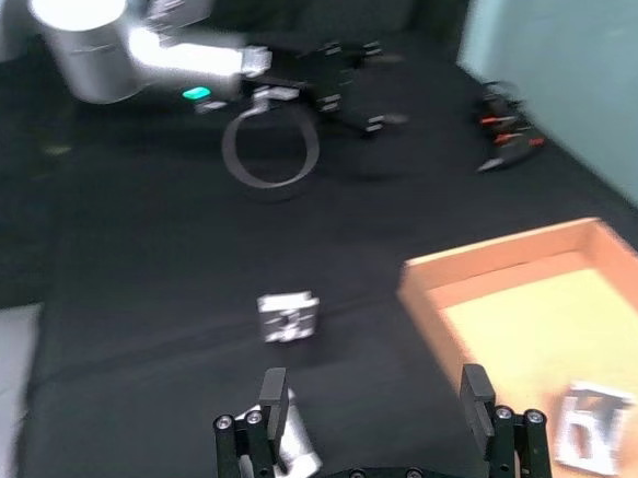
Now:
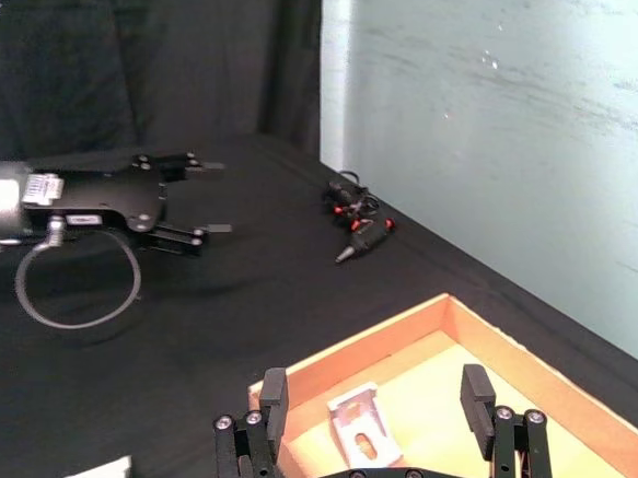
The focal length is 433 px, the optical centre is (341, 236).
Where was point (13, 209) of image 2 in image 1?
[236, 76]
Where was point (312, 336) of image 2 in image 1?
[453, 232]
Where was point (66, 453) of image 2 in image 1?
[260, 279]
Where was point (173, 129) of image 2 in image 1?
[324, 17]
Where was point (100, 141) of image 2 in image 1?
[258, 22]
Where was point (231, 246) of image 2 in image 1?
[382, 140]
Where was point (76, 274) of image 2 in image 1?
[252, 143]
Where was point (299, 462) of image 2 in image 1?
[449, 324]
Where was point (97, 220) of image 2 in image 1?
[296, 95]
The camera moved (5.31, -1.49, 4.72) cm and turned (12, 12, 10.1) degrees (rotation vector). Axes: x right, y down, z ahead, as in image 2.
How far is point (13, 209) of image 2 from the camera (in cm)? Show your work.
Match in image 1: (236, 76)
Lens distortion: small
With the camera's turn undone = (236, 76) rotated by (-12, -12, -10.1) degrees = (122, 193)
Disparity in x = 122 − 13 = 109 px
Pixels from centre = 122 − 341 = -219 px
Depth = (focal length × move right − pixels from centre × move ahead) / disparity = (433 × 5.31 − (-219) × 4.72) / 109 = (2299.23 − (-1033.68)) / 109 = 3332.91 / 109 = 30.6 cm
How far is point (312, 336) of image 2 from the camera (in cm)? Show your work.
Match in image 1: (453, 232)
Lens distortion: small
With the camera's turn undone = (453, 232) rotated by (-12, -12, -10.1) degrees = (367, 311)
Disparity in x = 367 − 312 = 55 px
Pixels from centre = 367 − 341 = 26 px
Depth = (focal length × move right − pixels from centre × move ahead) / disparity = (433 × 5.31 − 26 × 4.72) / 55 = (2299.23 − 122.72) / 55 = 2176.51 / 55 = 39.6 cm
